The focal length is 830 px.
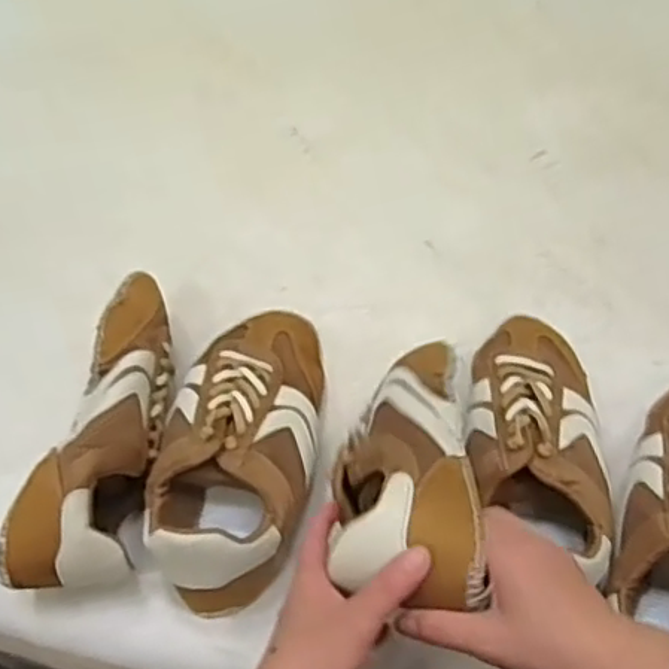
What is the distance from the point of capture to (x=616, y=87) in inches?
31.86

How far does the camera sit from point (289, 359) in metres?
0.645

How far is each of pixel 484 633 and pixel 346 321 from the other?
34.6 cm

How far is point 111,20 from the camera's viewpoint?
0.948 m

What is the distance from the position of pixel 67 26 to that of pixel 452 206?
479mm

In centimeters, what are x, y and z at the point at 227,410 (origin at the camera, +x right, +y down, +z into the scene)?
(-7.4, 5.7, 59.3)

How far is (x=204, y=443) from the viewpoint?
57.0cm

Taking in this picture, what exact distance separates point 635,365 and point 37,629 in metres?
0.486

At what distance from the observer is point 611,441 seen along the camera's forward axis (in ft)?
2.001

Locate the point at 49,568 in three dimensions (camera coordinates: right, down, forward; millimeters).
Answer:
(-183, 154, 536)

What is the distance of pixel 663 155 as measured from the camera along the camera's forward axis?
75.2 cm

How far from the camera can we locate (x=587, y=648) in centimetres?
37.7

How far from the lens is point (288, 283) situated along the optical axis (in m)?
0.721

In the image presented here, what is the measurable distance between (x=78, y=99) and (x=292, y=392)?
451mm

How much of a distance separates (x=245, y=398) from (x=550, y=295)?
26.2 centimetres

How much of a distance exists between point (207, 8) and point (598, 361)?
56.6 cm

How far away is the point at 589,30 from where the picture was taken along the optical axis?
85.2cm

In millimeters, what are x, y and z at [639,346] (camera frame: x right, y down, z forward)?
(241, 12, 645)
